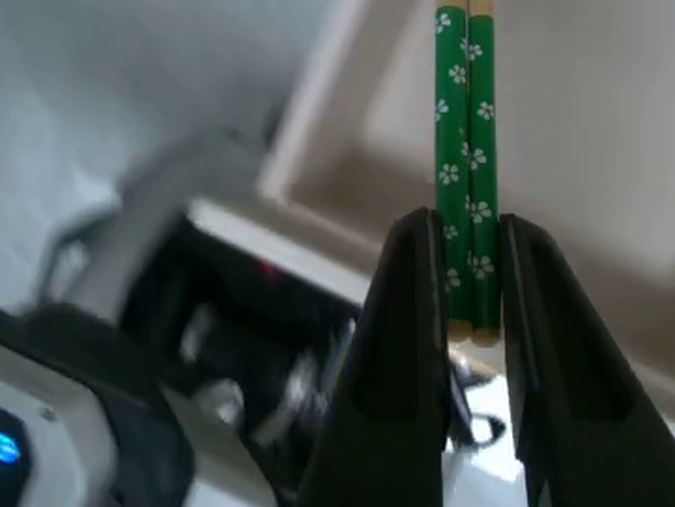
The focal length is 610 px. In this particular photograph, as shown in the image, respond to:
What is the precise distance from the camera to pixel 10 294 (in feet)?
3.857

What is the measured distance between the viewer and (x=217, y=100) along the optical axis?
39.69 inches

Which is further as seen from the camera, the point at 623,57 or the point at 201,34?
the point at 201,34

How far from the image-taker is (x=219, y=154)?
0.812m

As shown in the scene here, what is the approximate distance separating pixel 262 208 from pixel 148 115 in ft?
2.289

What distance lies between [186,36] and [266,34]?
136 mm

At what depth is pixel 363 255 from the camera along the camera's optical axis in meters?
0.417

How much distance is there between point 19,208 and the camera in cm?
114.5

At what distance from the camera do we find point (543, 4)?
0.507m

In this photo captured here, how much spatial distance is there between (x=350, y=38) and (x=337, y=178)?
14.6 cm

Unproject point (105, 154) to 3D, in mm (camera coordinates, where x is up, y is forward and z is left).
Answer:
(166, 1081, 380)

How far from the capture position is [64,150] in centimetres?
110.2

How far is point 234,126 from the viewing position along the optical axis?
1003 mm

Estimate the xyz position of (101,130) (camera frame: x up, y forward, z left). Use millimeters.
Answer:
(205, 1075, 384)

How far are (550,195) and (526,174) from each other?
0.092 feet

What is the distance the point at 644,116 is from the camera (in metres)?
0.491

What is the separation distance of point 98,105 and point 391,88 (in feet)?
2.290

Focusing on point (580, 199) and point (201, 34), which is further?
point (201, 34)

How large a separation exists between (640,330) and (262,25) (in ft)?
2.421

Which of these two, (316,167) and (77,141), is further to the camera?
(77,141)

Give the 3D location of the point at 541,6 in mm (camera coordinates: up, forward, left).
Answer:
(214, 507, -176)
